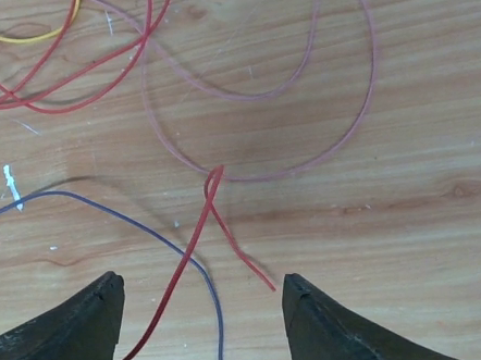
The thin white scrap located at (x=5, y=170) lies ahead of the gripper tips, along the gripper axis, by 0.094 m.
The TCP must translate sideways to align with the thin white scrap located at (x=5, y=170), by 0.104 m left.
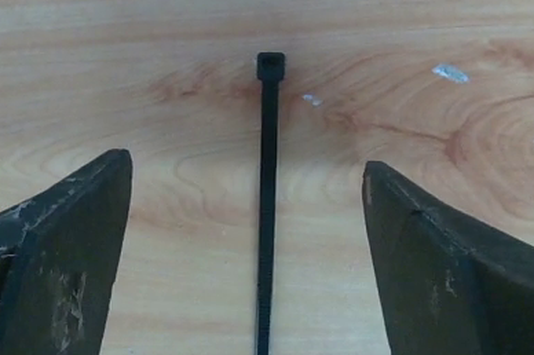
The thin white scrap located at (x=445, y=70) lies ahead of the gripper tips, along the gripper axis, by 0.025 m.
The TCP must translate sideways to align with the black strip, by 0.007 m right.
